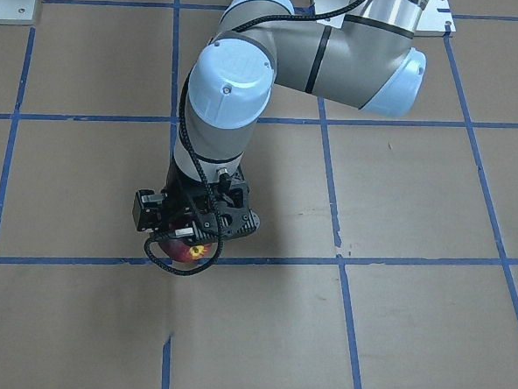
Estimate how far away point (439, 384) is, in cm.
78.8
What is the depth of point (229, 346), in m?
0.797
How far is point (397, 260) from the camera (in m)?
0.868
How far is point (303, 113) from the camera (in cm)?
98.8
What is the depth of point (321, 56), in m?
0.627
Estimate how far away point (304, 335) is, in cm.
80.9
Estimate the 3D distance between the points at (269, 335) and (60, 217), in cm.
33.8
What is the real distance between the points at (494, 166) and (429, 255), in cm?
19.6
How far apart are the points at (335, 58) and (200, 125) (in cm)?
15.8
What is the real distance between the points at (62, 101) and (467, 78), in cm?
68.0
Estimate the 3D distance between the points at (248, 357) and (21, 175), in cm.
42.4
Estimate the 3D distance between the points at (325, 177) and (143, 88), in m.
0.326
